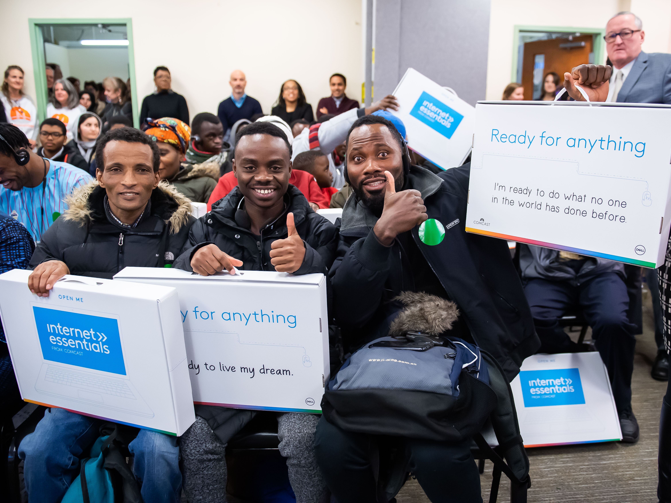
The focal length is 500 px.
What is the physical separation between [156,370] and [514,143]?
1170mm

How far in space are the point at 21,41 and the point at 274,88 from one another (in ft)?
12.1

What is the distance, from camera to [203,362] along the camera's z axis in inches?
58.4

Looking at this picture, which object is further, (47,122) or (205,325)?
(47,122)

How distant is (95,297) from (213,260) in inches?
12.7

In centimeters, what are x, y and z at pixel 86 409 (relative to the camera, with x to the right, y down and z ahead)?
(-74, 47, 149)

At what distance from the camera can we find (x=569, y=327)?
363cm

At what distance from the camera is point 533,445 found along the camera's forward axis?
7.18 ft

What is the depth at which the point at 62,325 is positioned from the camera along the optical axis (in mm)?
1426

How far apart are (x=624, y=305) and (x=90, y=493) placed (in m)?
2.33

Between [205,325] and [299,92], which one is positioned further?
[299,92]

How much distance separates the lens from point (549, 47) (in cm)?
729

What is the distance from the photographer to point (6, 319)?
1501mm

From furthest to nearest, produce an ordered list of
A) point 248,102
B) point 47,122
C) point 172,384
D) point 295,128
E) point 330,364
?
1. point 248,102
2. point 295,128
3. point 47,122
4. point 330,364
5. point 172,384

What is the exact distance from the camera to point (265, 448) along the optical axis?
152cm

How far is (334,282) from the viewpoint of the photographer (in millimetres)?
1605

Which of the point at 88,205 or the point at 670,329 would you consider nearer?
the point at 670,329

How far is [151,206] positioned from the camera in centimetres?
192

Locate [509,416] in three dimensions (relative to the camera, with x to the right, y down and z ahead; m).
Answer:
(0.51, 0.48, 1.45)

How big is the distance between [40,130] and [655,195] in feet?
13.5

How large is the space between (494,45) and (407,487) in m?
6.46

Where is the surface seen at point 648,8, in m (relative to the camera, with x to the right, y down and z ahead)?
(4.13, -3.21, 6.47)

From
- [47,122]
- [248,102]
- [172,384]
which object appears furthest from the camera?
[248,102]
